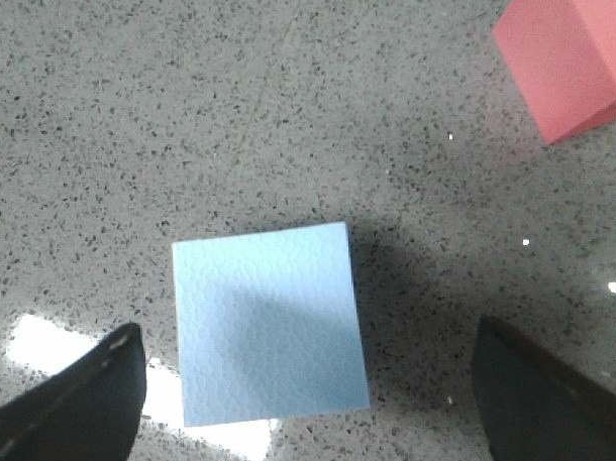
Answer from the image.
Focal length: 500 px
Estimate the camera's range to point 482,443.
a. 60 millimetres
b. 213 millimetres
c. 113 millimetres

b. 213 millimetres

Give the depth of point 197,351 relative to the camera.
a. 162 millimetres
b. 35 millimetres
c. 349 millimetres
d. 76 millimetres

a. 162 millimetres

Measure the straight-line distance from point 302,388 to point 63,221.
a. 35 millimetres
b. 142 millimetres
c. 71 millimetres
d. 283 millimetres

b. 142 millimetres

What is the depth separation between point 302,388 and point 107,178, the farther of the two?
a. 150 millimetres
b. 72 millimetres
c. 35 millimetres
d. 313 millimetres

b. 72 millimetres

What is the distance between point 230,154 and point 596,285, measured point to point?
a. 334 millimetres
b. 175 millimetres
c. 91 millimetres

b. 175 millimetres

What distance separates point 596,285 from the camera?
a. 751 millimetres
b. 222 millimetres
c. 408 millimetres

b. 222 millimetres

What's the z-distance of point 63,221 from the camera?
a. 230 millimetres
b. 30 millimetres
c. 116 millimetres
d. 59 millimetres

a. 230 millimetres

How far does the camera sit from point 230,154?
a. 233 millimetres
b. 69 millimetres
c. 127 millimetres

a. 233 millimetres

